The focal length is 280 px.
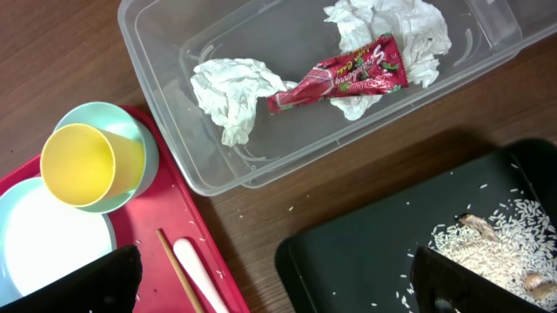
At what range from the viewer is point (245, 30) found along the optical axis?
32.1 cm

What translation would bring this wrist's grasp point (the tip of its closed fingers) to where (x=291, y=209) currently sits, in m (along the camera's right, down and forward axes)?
(0.017, 0.025, 0.215)

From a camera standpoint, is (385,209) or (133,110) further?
(133,110)

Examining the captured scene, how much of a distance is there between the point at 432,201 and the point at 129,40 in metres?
0.32

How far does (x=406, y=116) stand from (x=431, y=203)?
9.3cm

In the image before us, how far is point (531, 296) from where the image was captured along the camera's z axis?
0.884ft

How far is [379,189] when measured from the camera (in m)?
0.30

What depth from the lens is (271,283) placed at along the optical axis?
0.31 meters

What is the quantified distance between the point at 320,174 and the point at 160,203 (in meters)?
0.19

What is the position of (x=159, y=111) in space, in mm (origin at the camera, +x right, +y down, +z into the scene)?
(-94, -35, 228)

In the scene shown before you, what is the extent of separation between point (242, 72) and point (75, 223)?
10.94 inches

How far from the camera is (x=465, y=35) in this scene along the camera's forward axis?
0.29 meters

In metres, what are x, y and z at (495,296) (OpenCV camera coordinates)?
(0.049, 0.031, 0.062)

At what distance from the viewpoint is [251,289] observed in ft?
1.03

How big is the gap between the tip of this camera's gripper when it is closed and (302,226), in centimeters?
21.8

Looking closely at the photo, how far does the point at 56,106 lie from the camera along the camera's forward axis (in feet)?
1.18

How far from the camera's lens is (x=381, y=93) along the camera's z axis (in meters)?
0.27

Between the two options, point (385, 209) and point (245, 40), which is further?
point (245, 40)

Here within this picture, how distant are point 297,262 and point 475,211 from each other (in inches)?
7.40

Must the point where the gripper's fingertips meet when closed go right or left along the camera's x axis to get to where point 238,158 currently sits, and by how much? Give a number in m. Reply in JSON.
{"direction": "left", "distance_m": 0.041}

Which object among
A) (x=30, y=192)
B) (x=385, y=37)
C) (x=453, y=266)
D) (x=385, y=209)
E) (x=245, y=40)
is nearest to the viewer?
(x=453, y=266)

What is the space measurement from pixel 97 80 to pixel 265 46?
0.22m

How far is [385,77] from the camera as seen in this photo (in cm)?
26.5

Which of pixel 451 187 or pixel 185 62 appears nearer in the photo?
pixel 451 187

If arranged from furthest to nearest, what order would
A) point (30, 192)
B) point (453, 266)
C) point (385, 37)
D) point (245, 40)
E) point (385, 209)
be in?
point (30, 192), point (245, 40), point (385, 209), point (385, 37), point (453, 266)

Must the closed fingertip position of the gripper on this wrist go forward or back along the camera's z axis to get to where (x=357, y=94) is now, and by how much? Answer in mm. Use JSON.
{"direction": "forward", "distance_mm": 180}

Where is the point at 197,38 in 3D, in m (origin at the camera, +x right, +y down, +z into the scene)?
(-0.091, -0.135, 0.324)
